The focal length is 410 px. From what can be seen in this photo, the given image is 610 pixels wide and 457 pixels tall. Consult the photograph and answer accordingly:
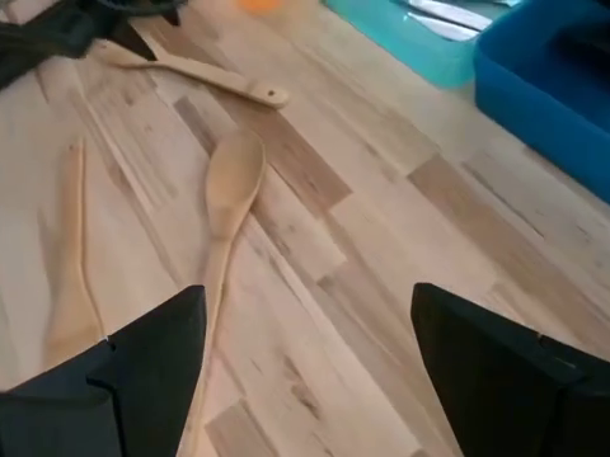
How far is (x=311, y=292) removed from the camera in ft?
1.163

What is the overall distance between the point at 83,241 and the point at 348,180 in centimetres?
28.2

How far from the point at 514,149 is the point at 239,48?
0.323 metres

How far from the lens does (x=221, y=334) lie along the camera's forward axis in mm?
353

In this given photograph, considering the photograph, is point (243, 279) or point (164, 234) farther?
point (164, 234)

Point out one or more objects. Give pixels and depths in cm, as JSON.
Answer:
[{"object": "spoon", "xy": [225, 210], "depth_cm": 39.4}]

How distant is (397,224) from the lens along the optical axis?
366mm

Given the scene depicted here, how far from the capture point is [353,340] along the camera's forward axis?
33.3cm

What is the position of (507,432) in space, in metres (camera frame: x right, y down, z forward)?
(0.034, 0.035, 0.072)

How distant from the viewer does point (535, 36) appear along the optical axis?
0.392 m

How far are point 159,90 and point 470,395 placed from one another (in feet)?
1.636

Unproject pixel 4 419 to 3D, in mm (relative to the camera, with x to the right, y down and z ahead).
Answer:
(-27, 17, 35)

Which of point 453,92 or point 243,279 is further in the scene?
point 453,92

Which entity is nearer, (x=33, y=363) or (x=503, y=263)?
(x=503, y=263)

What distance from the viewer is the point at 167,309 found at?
0.279 ft

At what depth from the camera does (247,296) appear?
36.3 cm

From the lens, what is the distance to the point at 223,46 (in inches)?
19.62

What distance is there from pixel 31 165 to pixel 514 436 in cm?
56.0
